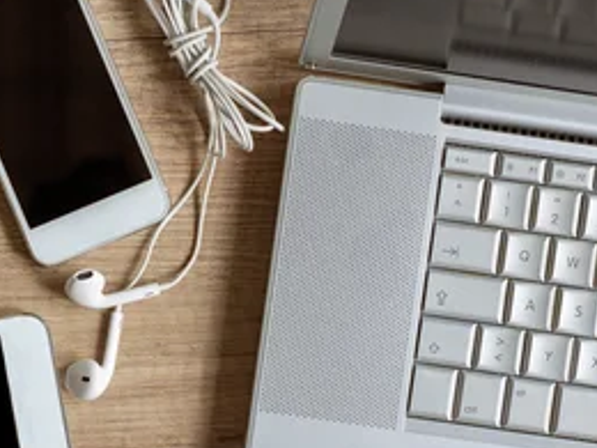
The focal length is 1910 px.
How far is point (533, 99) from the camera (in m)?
0.749
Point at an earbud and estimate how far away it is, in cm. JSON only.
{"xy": [95, 295], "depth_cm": 76.3}
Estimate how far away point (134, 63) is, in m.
0.775
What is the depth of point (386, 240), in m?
0.745
